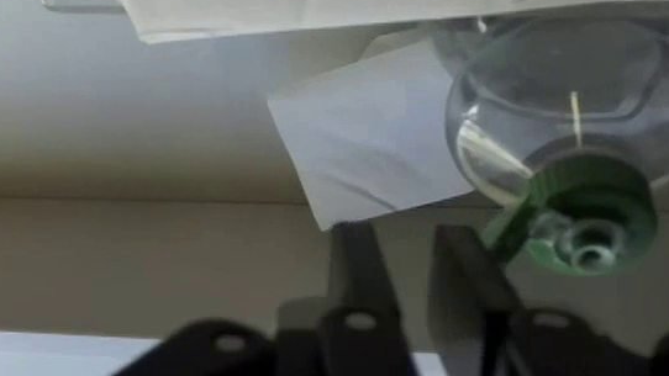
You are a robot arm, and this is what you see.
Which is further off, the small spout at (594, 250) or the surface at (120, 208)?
The surface at (120, 208)

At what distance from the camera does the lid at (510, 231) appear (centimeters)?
22.4 centimeters

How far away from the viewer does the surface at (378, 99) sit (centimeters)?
43.1 centimeters

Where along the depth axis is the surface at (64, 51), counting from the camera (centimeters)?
45.9 centimeters

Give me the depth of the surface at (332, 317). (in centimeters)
13.1 centimeters

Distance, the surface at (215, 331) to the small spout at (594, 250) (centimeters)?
11.9 centimeters

